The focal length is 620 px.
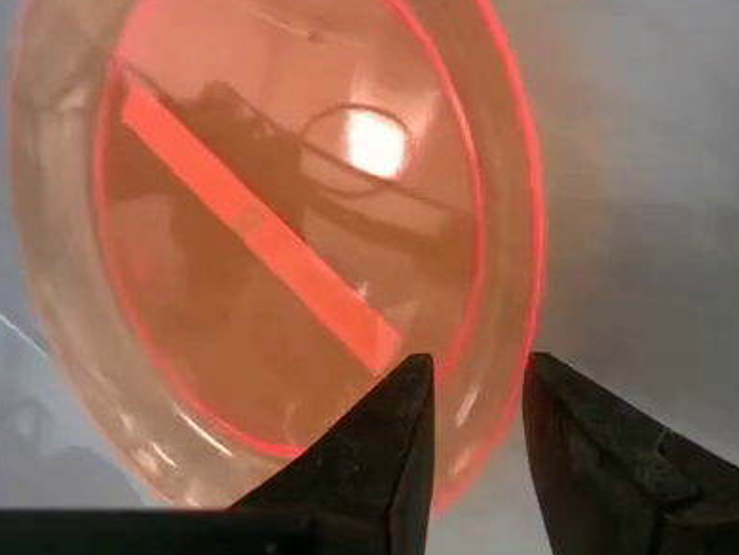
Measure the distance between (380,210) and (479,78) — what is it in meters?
0.03

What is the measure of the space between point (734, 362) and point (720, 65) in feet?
0.15

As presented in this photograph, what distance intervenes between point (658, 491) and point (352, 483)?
0.101ft

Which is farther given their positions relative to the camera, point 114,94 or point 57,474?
point 57,474

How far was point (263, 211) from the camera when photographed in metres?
0.14

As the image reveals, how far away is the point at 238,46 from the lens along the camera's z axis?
0.14m

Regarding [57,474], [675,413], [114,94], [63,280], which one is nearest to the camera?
[675,413]

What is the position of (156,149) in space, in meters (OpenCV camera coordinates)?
(-0.054, -0.033, 0.163)

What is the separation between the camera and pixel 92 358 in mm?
198

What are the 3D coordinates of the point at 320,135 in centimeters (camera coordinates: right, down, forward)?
(-1.0, -3.0, 13.2)

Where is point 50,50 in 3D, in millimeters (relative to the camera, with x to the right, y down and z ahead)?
(-90, -65, 184)

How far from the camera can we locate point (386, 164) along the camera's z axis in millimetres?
124

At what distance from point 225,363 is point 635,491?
120mm

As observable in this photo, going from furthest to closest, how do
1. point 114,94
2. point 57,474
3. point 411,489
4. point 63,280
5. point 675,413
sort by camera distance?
point 57,474 > point 63,280 > point 114,94 > point 675,413 > point 411,489

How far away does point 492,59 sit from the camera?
0.11 metres

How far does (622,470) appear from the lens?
66 mm

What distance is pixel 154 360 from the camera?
0.18 m

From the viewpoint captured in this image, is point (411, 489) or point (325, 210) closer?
point (411, 489)

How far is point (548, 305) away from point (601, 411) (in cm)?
3.6

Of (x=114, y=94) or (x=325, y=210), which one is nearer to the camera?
(x=325, y=210)

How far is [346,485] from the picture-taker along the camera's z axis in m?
0.06

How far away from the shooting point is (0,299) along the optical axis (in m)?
0.23

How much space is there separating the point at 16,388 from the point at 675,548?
9.48 inches
